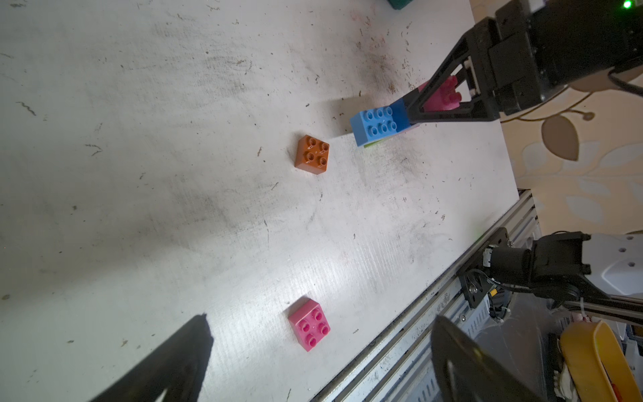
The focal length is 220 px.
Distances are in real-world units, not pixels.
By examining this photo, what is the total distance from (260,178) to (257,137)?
0.041m

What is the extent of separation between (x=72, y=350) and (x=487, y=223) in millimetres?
611

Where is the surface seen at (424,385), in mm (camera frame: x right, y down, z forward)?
(151, 249, 322)

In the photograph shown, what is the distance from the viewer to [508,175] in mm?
542

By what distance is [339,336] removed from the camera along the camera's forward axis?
26.5cm

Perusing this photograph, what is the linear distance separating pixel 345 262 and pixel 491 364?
214 millimetres

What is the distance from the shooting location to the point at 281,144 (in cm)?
25.0

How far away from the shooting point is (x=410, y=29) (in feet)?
1.286

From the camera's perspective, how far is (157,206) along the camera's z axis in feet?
0.617

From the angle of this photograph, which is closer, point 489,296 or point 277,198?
point 277,198

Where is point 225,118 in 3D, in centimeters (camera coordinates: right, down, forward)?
(-9.4, -7.7, 22.2)

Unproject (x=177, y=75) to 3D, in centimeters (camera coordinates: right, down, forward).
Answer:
(-13.1, -10.8, 20.5)

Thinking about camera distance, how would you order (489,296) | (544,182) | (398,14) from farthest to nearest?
(544,182)
(489,296)
(398,14)

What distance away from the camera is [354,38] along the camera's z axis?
32.3 cm

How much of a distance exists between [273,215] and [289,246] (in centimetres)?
3.6

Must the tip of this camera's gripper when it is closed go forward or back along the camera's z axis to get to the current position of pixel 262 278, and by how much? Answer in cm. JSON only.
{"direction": "forward", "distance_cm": 13.1}

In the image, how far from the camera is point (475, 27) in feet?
0.601

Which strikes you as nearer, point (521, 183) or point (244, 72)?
point (244, 72)

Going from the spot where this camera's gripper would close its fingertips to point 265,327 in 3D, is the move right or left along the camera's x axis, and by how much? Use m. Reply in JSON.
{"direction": "left", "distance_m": 0.054}

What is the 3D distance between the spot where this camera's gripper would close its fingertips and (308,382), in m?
0.197

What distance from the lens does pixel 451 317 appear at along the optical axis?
371 millimetres

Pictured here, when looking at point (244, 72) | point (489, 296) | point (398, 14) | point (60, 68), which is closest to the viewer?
point (60, 68)

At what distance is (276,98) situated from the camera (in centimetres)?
25.2

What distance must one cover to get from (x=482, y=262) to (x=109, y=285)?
0.533 meters

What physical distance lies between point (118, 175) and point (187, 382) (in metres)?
0.169

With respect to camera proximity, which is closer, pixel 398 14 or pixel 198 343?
pixel 198 343

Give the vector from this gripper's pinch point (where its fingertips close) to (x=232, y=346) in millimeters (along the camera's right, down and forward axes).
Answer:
(-81, 75, 111)
